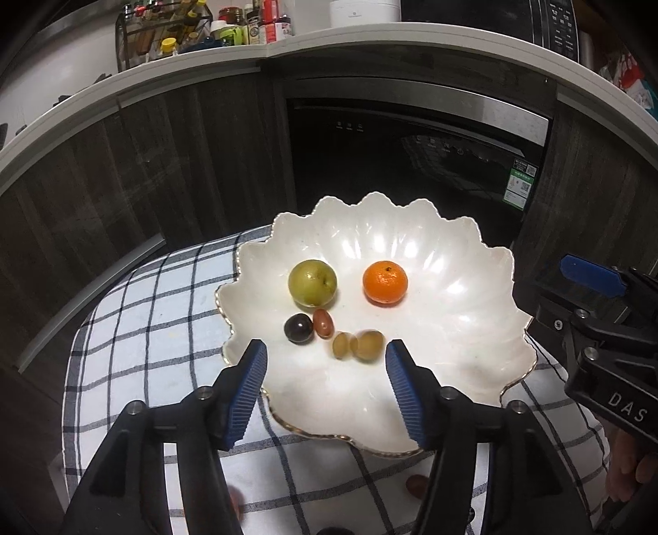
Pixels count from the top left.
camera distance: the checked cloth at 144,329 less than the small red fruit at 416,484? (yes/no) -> No.
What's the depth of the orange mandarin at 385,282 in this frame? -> 24.3 centimetres.
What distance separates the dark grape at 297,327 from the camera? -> 22.2 centimetres.
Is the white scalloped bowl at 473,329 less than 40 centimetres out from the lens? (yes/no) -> Yes.
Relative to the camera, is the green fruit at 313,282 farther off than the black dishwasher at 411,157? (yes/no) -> No.
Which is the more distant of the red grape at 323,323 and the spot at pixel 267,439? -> The red grape at 323,323.
